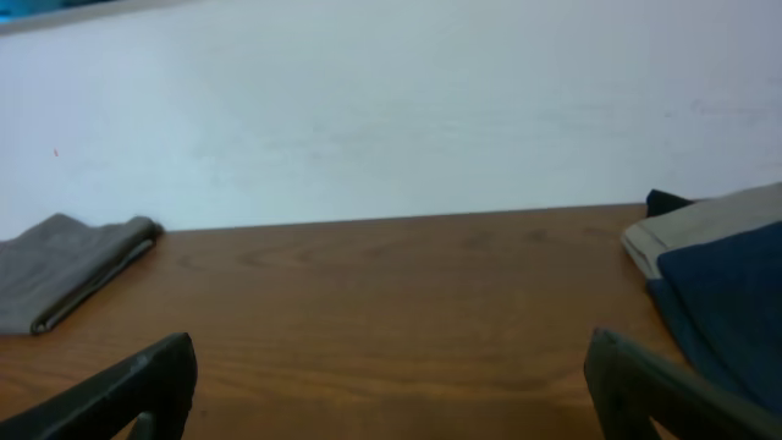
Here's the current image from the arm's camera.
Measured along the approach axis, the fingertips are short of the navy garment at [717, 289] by 0.231 m.
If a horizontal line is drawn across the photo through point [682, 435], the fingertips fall above it.
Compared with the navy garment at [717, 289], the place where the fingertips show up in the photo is lower.
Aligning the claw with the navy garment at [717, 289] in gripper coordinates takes 0.301 m right and 0.137 m down.
